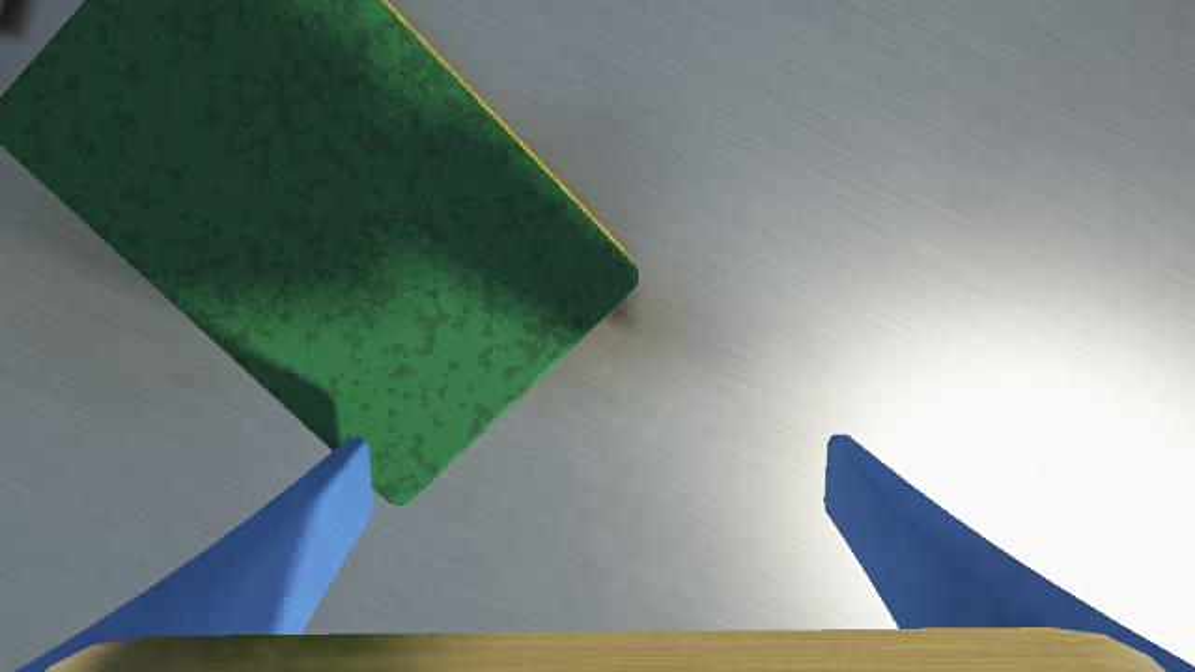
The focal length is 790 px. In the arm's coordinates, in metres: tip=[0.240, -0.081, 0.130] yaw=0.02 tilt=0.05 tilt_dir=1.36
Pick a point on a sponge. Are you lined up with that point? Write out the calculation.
Sponge: pixel (322, 211)
Spot straight below the gripper: (595, 405)
Error right in the picture: about -0.055 m
Error up in the picture: about 0.052 m
Picture right, in the arm's axes = (cos(yaw), sin(yaw)) = (cos(0.02), sin(0.02)) = (1.000, 0.020)
Picture up, in the arm's axes = (-sin(yaw), cos(yaw)) = (-0.020, 1.000)
Move = error right * picture right + error up * picture up = -0.055 * (1.000, 0.020) + 0.052 * (-0.020, 1.000) = (-0.056, 0.051) m
New position = tip + move = (0.240, -0.081) + (-0.056, 0.051) = (0.184, -0.030) m
Length of the move = sqrt((-0.056)^2 + 0.051^2) = 0.076 m
Lined up (within 0.02 m)? 0.076 >= 0.02, so no
